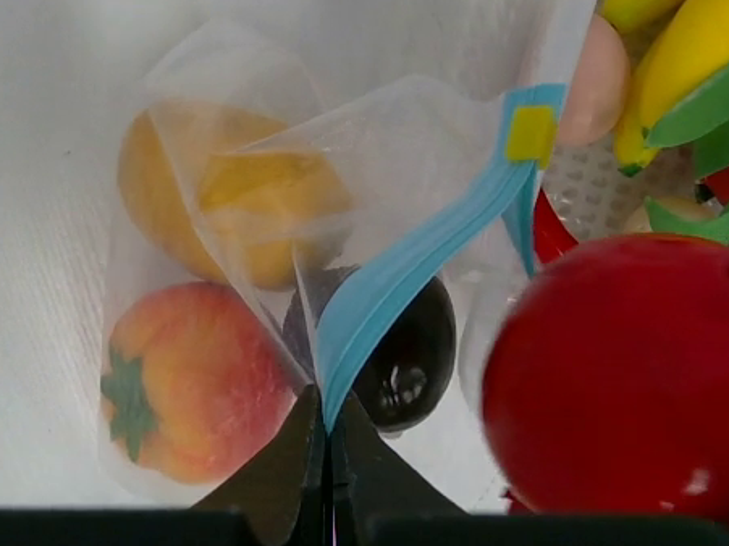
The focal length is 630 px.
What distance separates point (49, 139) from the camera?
0.282 metres

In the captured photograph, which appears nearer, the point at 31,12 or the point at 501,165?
the point at 501,165

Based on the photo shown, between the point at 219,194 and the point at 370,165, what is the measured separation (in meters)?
0.094

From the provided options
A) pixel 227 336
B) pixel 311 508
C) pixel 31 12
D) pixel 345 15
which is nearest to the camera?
pixel 311 508

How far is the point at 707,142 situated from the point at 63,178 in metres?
0.293

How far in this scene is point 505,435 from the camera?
0.465 feet

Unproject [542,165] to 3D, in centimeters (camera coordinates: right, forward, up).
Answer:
(4.3, 15.6, 2.6)

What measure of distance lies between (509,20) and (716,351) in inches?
9.86

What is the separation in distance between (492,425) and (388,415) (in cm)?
7.3

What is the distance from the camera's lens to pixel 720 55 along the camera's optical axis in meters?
0.269

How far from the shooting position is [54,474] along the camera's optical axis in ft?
1.024

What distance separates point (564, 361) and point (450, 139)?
0.205 m

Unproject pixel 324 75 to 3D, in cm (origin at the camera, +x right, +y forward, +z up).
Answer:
(-2.0, 30.8, 9.4)

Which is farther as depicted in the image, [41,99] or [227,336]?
[41,99]

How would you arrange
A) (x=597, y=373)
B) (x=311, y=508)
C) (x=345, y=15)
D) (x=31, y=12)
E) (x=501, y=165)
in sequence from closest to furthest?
1. (x=311, y=508)
2. (x=597, y=373)
3. (x=501, y=165)
4. (x=31, y=12)
5. (x=345, y=15)

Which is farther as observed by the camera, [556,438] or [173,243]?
[173,243]

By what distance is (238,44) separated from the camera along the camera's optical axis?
29.5 centimetres

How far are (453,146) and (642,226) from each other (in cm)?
10.3

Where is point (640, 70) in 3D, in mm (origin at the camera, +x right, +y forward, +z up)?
(124, 293, 91)

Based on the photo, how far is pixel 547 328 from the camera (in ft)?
0.451

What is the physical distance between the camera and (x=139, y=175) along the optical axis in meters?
0.250

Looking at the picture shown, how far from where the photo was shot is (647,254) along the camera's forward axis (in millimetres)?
137

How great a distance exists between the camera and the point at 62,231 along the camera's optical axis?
0.956 ft
